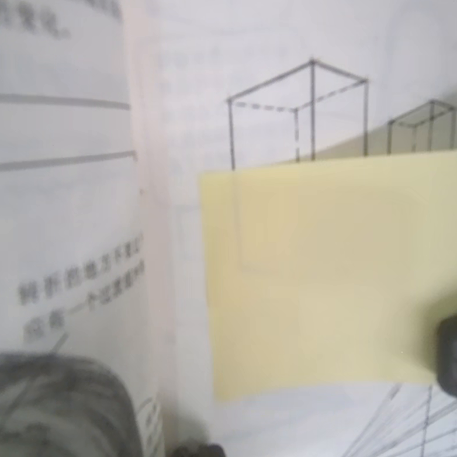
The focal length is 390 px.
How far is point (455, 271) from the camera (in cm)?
9.7
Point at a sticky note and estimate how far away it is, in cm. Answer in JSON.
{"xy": [371, 281], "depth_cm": 9.3}
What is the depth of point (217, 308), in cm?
8.9
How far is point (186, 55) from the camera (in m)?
0.075
